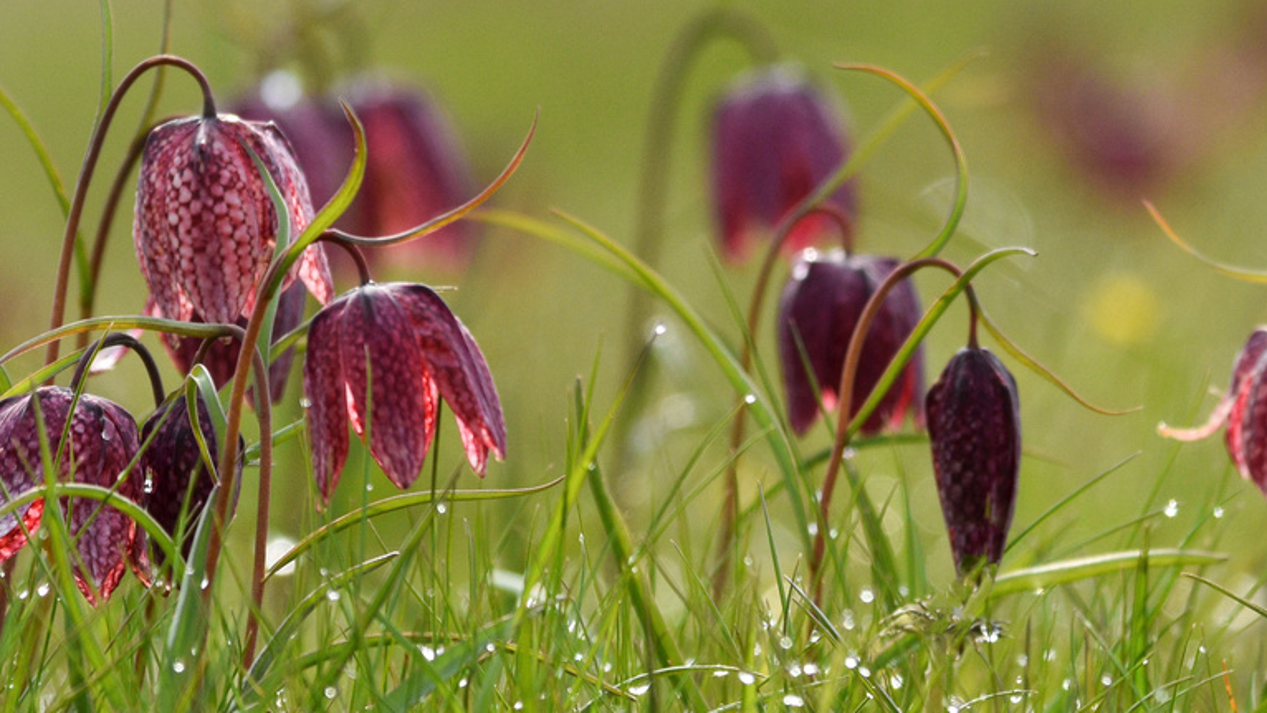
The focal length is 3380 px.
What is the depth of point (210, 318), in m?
0.521
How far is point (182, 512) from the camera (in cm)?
50.2
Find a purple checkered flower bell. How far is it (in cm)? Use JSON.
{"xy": [217, 229], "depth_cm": 51.0}
